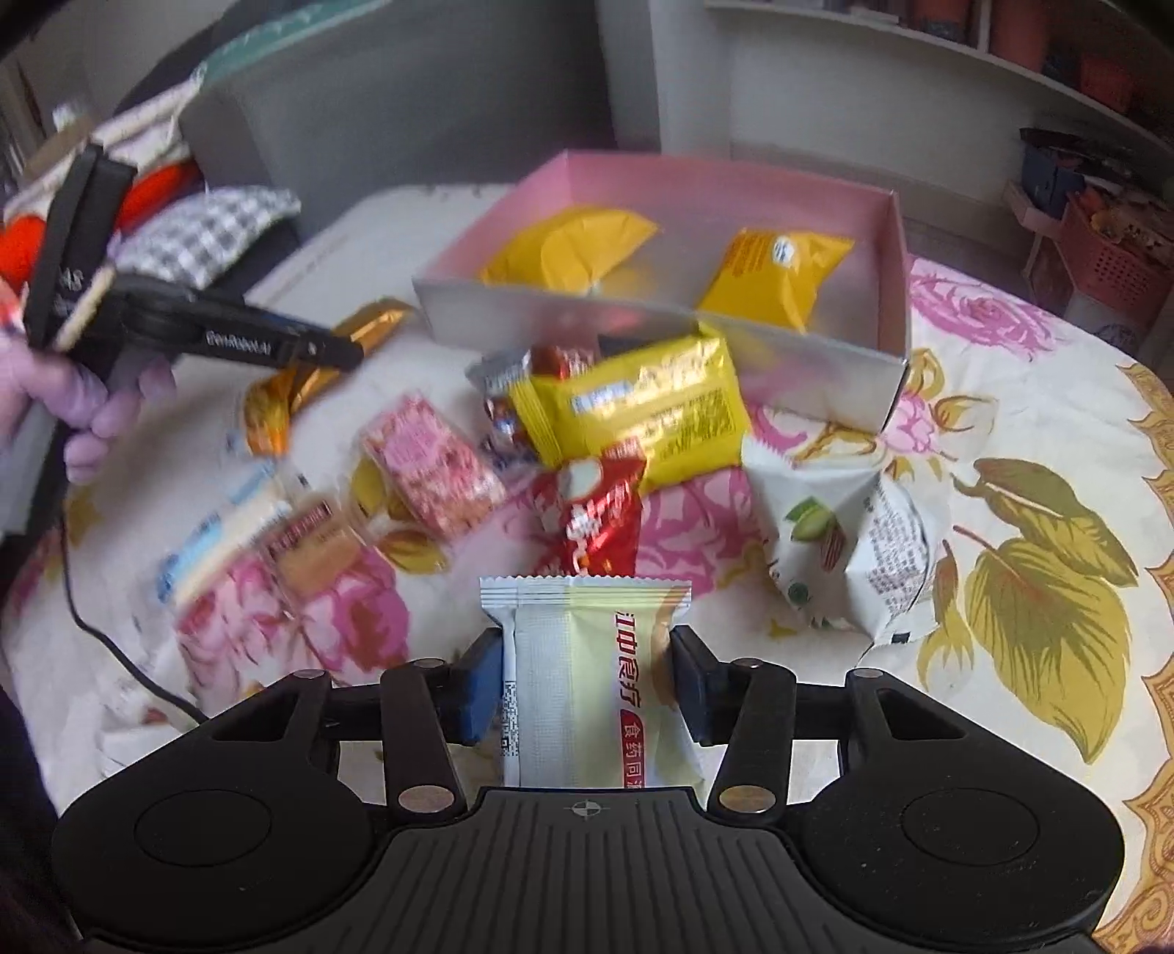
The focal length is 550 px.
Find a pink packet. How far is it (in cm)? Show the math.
Position in the image: (433, 470)
Endpoints: (399, 496), (466, 439)
Span in the image = √((466 − 399)² + (496 − 439)²) = 88 px
Real span ≈ 3.7 cm
Depth = focal length × real span ÷ span in the image = 550 × 3.7 ÷ 88 = 23.1 cm
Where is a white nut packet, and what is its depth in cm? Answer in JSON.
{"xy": [844, 544], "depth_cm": 15.2}
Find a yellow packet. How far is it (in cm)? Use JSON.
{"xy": [637, 412], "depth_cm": 20.3}
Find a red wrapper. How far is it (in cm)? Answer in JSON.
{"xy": [594, 515], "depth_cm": 17.8}
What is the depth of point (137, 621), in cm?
22.0
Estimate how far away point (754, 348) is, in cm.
21.8
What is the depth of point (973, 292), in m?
0.282
